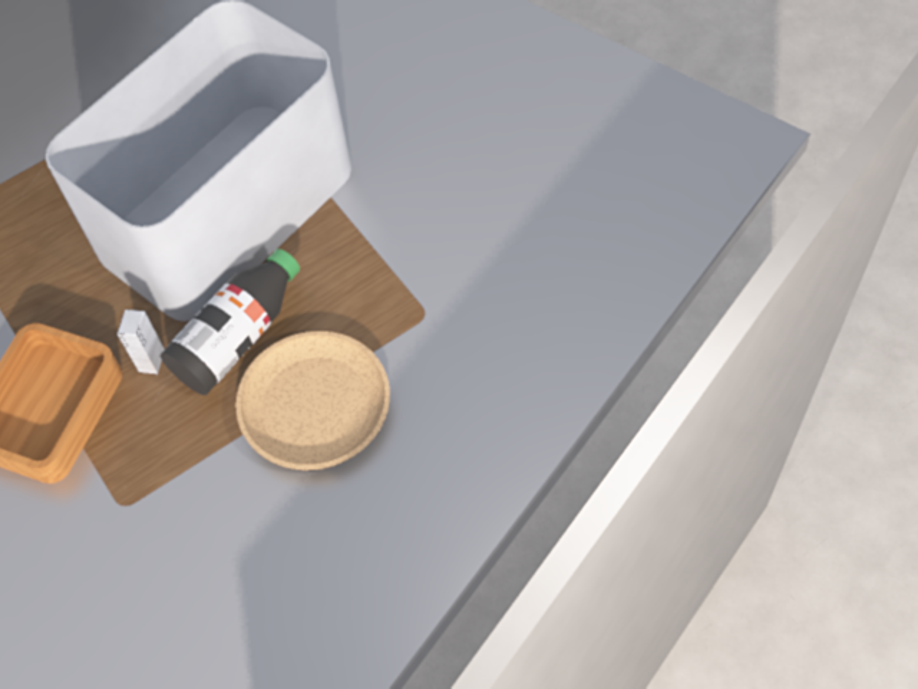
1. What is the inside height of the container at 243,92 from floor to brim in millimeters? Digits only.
150
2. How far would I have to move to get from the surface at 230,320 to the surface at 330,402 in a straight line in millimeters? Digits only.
117
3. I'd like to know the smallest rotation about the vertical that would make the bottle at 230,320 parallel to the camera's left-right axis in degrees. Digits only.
54
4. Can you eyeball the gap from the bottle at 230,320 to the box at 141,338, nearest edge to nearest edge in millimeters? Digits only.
11
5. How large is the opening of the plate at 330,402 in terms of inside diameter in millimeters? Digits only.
131
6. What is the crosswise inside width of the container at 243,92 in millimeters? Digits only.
147
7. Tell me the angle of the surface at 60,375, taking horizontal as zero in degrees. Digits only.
0
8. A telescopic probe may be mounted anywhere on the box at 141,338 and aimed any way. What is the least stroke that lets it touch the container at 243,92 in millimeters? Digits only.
35
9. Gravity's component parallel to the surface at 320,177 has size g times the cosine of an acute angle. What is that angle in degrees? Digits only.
0
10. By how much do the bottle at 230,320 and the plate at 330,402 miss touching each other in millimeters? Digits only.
12
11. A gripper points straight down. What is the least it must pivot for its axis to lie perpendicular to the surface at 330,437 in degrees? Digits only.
0
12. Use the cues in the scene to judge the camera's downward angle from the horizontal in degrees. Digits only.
60
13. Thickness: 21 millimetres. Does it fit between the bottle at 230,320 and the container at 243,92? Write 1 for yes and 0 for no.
0
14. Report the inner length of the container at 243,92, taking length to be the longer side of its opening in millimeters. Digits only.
246
